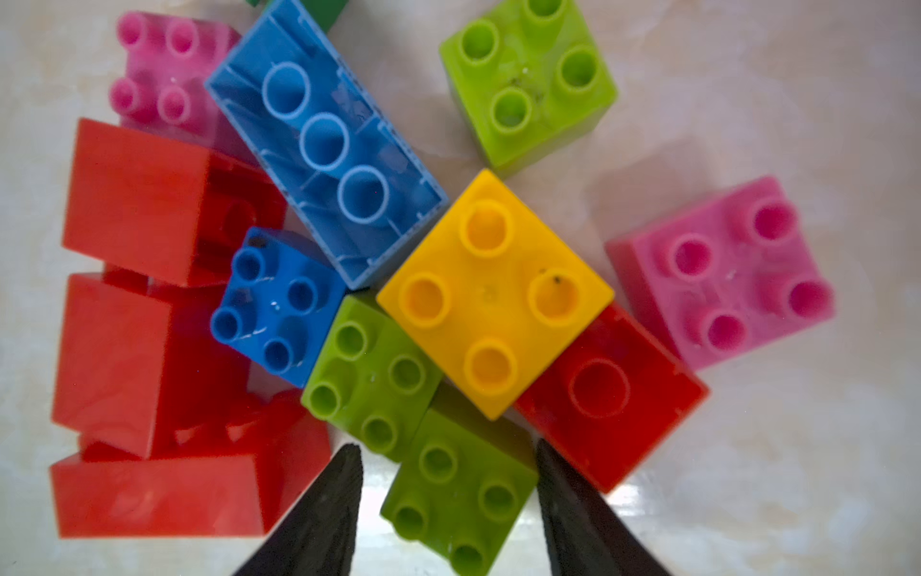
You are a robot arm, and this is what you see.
**If the lime brick at pixel [528, 79] were picked up and set down at the pink brick at pixel [723, 269], which way would it have moved across the image: left or right?**
right

**Should the lime brick at pixel [528, 79] go down or up in the frame in order to reach the pink brick at pixel [723, 269]?**
down

**Picture the gripper moving 0.011 m forward the way it points: would its fingertips end up short of the lime brick at pixel [528, 79]?**
Yes

